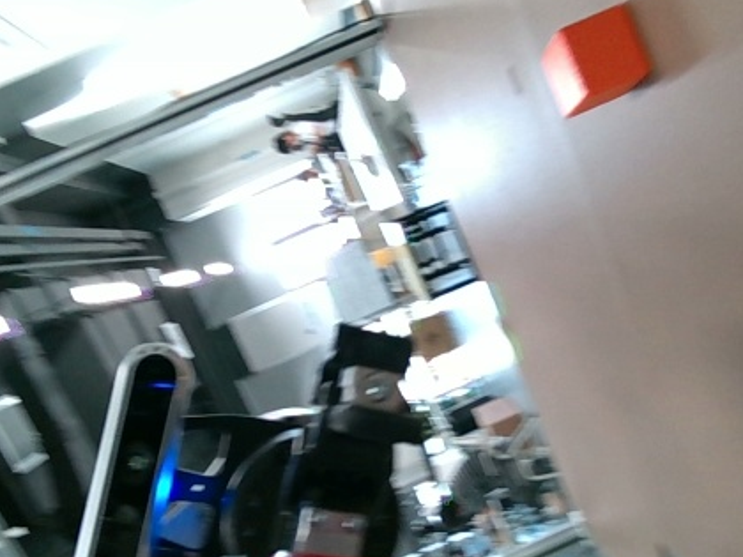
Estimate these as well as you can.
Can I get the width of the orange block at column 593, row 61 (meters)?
About 0.068 meters
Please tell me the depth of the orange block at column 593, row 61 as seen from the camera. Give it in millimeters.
About 452 millimeters
